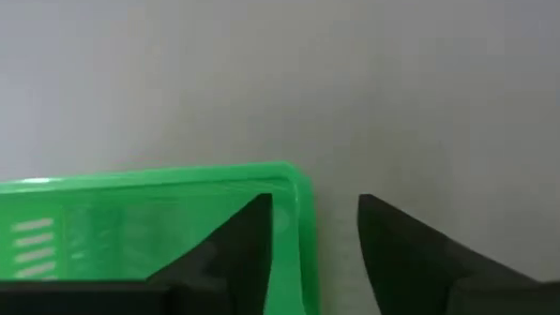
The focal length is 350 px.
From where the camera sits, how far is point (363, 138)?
0.153m

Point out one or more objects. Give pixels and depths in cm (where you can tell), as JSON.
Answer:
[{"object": "wall", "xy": [303, 231]}, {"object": "green basket", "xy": [100, 219], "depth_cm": 16.9}]

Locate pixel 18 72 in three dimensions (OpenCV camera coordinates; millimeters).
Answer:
(-151, -49, 198)

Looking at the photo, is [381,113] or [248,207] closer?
[248,207]

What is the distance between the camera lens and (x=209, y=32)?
6.70 inches

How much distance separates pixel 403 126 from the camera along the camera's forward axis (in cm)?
14.9

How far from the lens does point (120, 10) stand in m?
0.182

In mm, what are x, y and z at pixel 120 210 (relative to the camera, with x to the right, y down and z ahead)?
(-77, 25, 168)

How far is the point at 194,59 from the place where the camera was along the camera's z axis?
172 millimetres

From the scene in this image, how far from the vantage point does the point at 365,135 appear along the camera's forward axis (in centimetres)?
15.3

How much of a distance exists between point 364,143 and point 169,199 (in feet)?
0.302

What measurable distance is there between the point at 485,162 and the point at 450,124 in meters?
0.021

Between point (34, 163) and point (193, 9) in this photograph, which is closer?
point (193, 9)

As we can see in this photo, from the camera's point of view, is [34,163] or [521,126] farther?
[34,163]

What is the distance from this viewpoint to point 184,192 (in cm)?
15.8

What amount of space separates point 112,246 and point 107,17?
0.394ft

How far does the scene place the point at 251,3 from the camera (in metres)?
0.165

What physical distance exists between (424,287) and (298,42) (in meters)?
0.124
